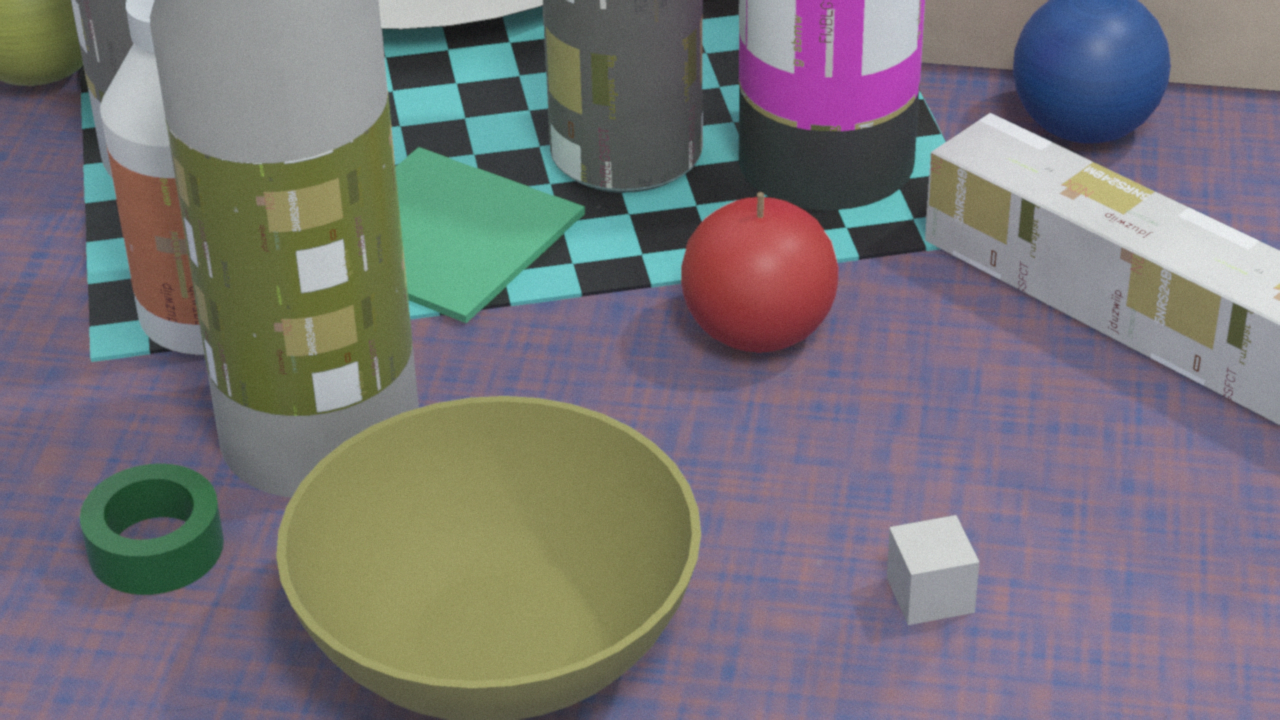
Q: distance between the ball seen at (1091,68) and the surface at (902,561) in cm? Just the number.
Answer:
28.3
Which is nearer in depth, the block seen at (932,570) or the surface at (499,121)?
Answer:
block seen at (932,570)
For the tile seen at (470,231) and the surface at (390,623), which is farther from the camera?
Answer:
tile seen at (470,231)
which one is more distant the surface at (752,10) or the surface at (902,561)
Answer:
surface at (752,10)
